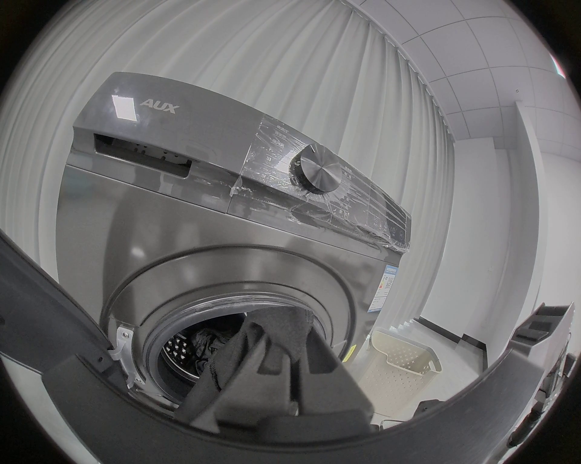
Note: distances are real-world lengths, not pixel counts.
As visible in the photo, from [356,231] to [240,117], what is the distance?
8.36 inches

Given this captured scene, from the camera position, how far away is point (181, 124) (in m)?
0.112

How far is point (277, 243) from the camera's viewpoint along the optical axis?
0.589 ft

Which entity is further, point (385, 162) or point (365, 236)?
point (385, 162)

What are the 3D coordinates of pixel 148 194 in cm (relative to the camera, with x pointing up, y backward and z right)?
(3.5, -11.5, -13.5)

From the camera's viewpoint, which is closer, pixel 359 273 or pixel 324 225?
pixel 324 225

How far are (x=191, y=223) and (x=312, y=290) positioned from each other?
185 mm

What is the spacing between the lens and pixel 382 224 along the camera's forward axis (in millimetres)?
250

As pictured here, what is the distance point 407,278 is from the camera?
1195mm

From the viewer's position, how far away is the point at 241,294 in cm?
18.2

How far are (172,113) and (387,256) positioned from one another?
39.7cm

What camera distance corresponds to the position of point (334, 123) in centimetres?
66.7

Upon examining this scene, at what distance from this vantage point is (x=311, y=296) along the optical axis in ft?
0.762

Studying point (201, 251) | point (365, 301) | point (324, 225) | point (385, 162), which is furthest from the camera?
point (385, 162)

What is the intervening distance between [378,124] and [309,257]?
1017 millimetres

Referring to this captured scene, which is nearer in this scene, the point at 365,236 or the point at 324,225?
the point at 324,225

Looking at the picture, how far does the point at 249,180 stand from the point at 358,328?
14.15 inches

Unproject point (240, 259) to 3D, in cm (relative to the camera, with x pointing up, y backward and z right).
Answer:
(-3.2, -17.3, -5.7)

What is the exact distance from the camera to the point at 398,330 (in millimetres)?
1346

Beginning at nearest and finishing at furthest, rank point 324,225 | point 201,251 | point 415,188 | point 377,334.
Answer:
point 201,251 → point 324,225 → point 377,334 → point 415,188

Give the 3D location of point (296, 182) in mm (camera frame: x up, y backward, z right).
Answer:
(55, -169, 6)

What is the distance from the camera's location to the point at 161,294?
141mm

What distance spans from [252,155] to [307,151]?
0.061m
